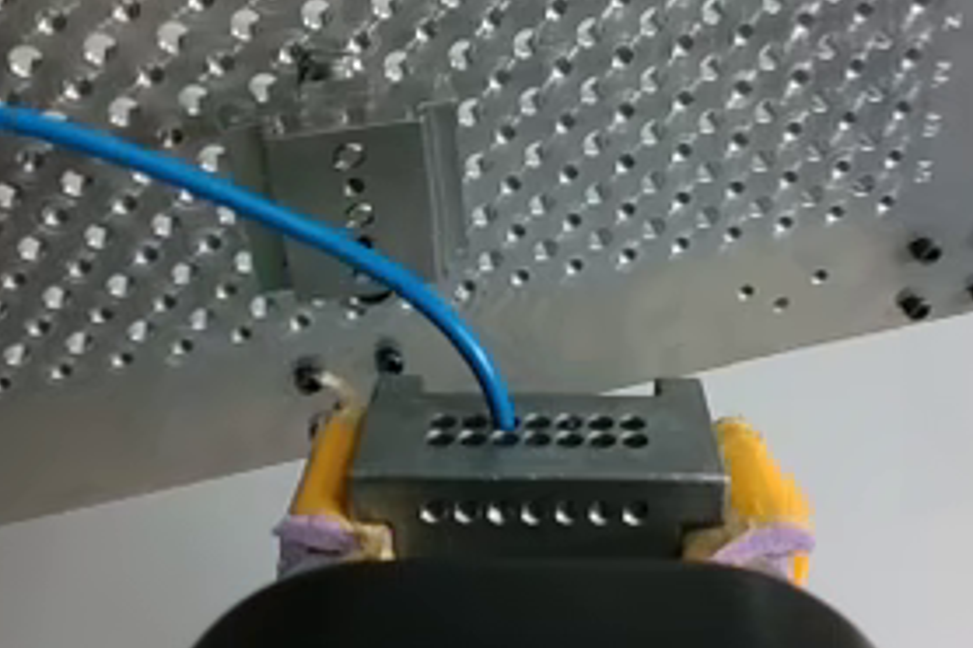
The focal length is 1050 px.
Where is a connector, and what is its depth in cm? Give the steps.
Location: (533, 450)
Edge pixels: (352, 465), (723, 470)
Size in pixels = √((723 − 352)² + (470 − 465)²) = 371 px
Physical size ≈ 4.2 cm
Distance = focal length × physical size ÷ size in pixels = 1050 × 4.2 ÷ 371 = 11.9 cm
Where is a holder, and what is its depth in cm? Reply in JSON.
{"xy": [397, 173], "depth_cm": 20.5}
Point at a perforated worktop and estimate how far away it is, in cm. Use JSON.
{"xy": [691, 36], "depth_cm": 33.1}
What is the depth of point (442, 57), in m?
0.317
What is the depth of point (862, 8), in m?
0.342
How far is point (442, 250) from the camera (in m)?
0.222
